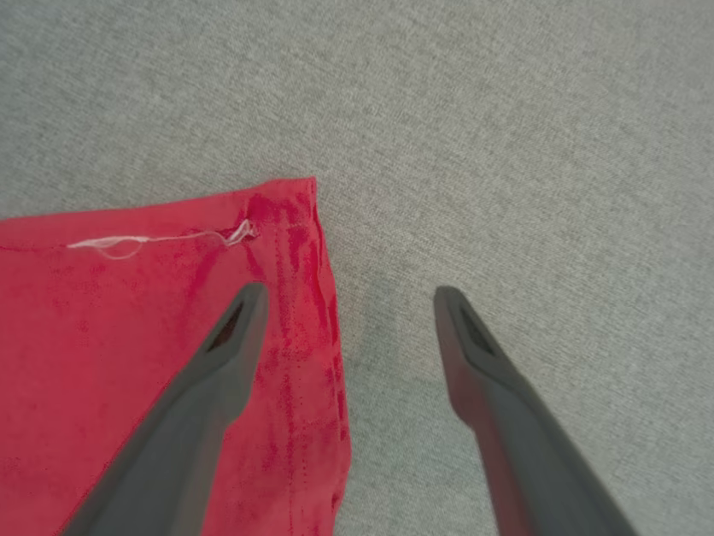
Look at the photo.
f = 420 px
[INFO] farther of the spot at [441, 193] and the spot at [224, 382]: The spot at [441, 193].
[INFO] distant one of the spot at [276, 145], the spot at [620, 369]: The spot at [620, 369].
[INFO] Euclidean the spot at [560, 270]–the spot at [276, 145]: 125 mm.
